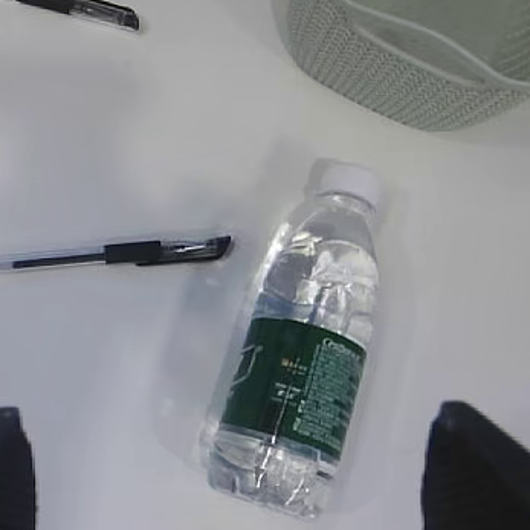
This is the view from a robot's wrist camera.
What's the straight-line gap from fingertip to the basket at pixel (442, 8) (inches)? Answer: 16.8 inches
